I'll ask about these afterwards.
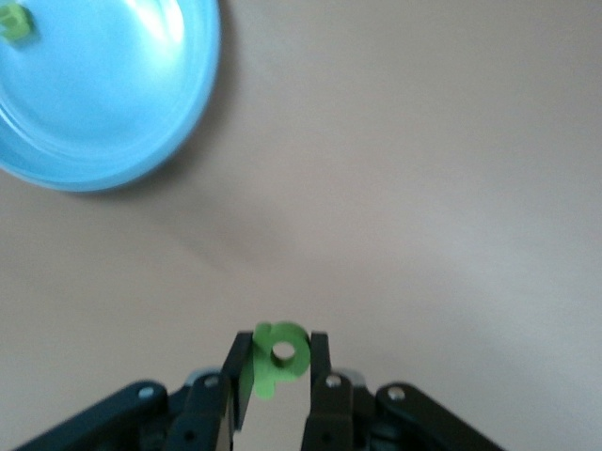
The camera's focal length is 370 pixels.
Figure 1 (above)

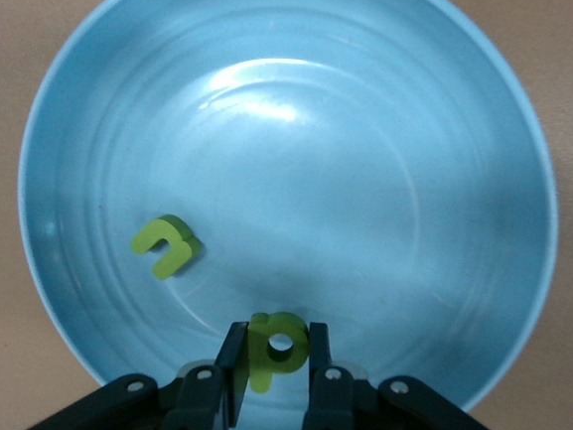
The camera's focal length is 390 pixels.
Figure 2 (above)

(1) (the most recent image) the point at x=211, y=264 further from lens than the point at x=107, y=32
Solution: Yep
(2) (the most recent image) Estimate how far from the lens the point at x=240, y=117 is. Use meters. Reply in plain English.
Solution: 0.156 m.
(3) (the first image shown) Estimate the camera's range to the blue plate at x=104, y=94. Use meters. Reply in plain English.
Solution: About 0.252 m.
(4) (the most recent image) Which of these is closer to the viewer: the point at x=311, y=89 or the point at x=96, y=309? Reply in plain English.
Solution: The point at x=311, y=89 is the nearer one.
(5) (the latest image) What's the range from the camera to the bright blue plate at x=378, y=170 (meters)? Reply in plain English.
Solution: The depth is 0.152 m.
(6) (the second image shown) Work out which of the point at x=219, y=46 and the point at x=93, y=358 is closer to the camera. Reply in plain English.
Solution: That would be the point at x=219, y=46.
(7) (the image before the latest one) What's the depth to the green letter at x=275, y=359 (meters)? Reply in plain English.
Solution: About 0.156 m from the camera.
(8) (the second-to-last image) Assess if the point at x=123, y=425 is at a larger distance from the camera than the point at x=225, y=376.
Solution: Nope
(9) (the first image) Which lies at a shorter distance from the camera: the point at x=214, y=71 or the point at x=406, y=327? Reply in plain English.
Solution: Should be the point at x=214, y=71.
